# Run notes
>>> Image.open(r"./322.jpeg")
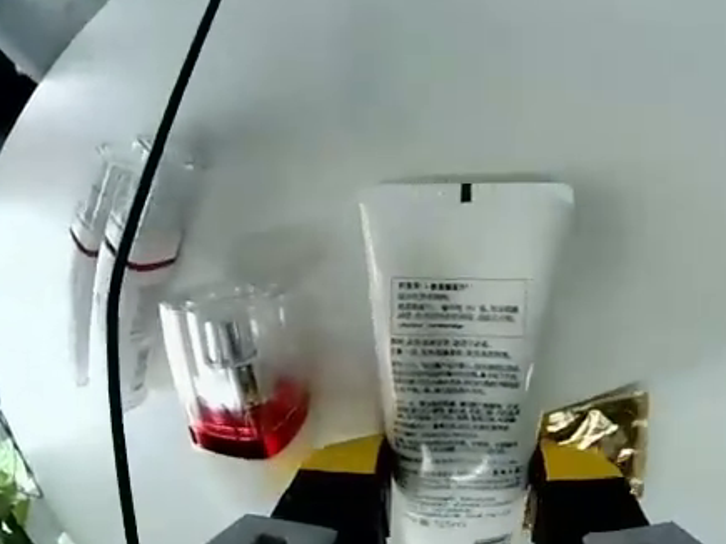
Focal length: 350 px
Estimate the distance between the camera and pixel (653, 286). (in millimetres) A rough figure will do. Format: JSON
{"estimate_mm": 88}

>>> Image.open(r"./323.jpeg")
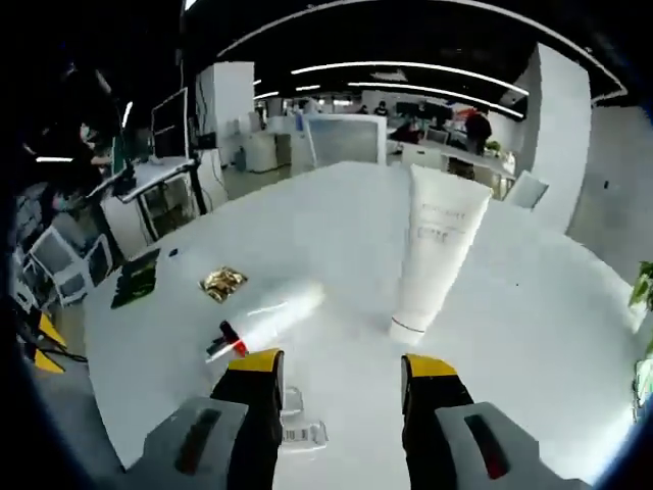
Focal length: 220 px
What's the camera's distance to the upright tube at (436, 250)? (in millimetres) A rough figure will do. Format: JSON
{"estimate_mm": 150}

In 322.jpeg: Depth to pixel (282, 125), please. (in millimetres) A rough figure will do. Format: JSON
{"estimate_mm": 114}

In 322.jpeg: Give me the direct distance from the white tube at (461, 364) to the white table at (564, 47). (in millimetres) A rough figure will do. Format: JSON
{"estimate_mm": 106}

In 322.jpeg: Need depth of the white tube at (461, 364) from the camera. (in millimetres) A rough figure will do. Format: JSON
{"estimate_mm": 85}

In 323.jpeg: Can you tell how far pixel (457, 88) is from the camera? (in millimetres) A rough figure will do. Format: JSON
{"estimate_mm": 3556}

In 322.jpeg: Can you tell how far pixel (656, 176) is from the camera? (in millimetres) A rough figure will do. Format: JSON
{"estimate_mm": 82}

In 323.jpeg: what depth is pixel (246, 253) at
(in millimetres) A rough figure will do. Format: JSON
{"estimate_mm": 354}

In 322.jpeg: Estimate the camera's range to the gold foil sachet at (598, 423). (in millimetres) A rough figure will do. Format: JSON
{"estimate_mm": 98}

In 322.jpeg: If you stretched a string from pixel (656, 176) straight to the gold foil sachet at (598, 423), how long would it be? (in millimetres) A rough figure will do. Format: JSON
{"estimate_mm": 91}

